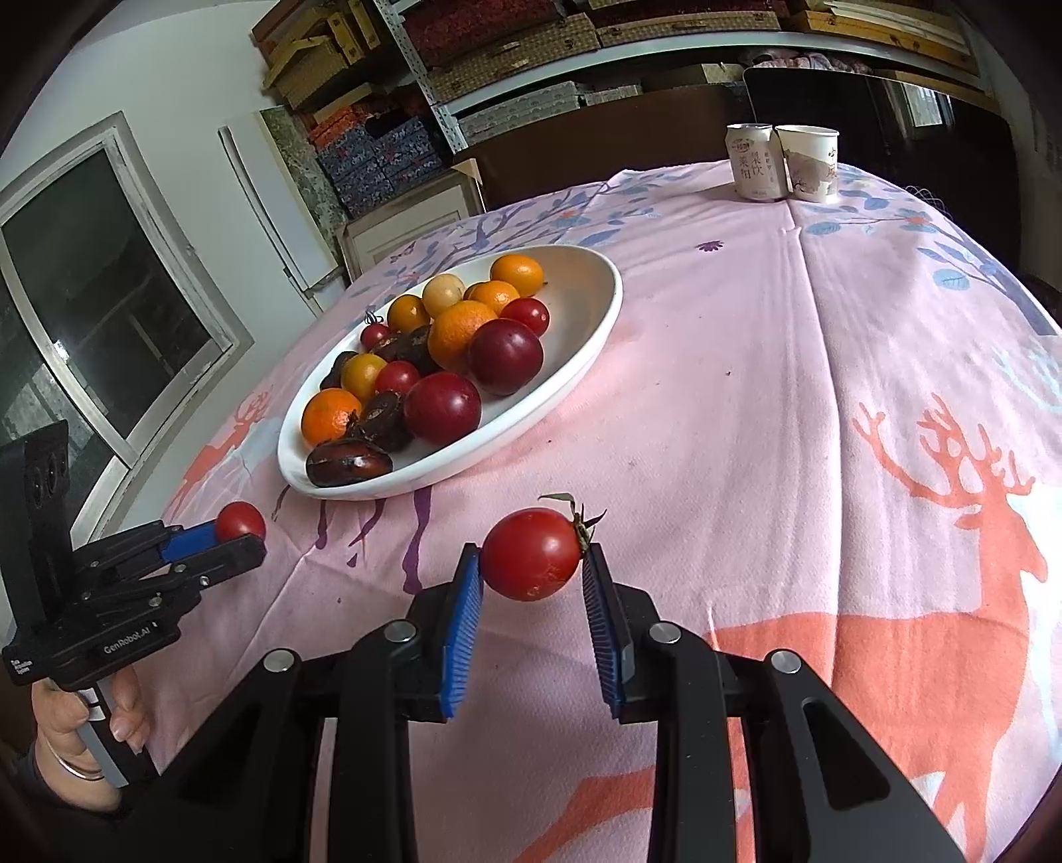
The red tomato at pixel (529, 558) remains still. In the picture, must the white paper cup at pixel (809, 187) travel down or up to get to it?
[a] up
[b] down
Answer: [b]
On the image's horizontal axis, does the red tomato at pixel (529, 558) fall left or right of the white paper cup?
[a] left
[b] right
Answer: [a]
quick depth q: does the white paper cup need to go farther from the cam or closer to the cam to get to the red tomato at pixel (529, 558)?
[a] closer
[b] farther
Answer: [a]
